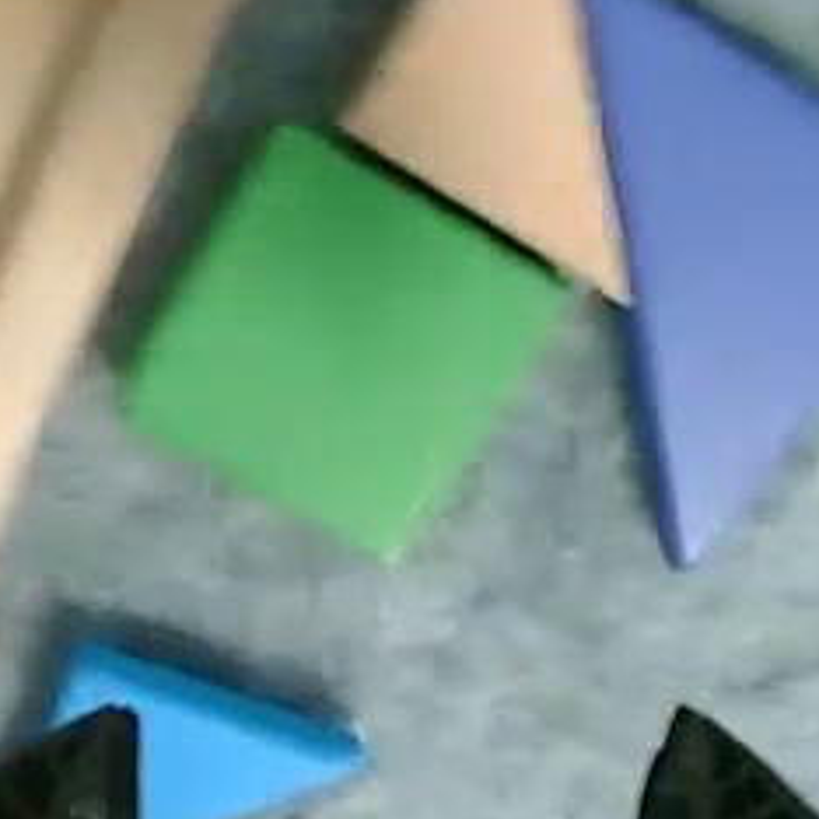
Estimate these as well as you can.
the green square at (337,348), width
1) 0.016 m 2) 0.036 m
2
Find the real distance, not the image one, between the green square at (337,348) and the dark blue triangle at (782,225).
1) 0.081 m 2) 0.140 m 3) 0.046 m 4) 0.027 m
3
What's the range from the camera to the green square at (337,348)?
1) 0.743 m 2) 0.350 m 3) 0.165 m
3
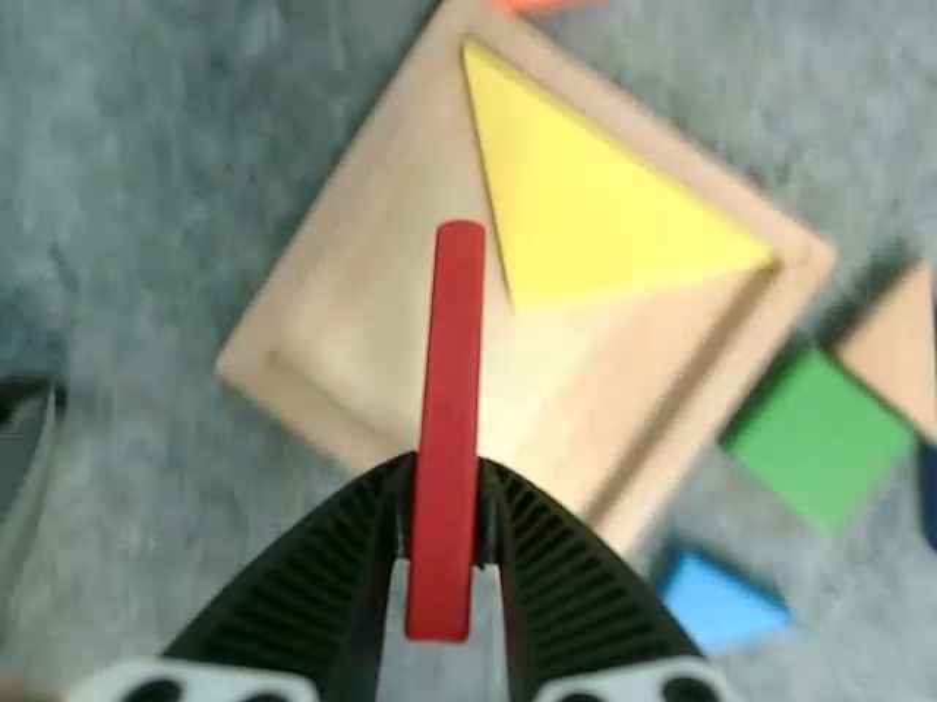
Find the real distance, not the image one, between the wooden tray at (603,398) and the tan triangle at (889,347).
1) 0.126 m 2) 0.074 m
2
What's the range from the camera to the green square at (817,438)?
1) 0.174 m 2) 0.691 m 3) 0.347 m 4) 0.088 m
1
